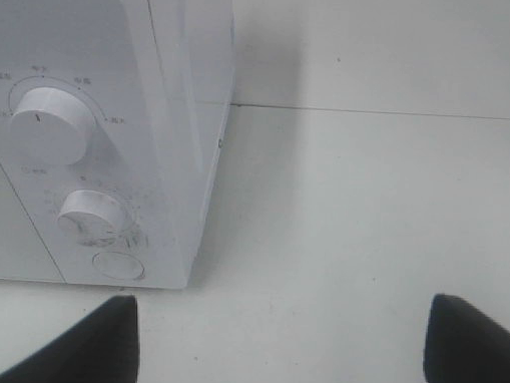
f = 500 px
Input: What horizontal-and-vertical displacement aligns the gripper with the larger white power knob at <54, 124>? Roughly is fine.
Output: 0.11m left; 0.02m up
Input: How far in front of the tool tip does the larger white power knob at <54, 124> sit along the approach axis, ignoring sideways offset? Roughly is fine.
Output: 0.14m
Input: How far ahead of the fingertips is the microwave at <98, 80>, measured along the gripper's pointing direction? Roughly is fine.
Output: 0.15m
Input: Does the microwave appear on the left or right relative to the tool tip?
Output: left
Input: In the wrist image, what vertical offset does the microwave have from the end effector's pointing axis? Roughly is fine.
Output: 0.04m up
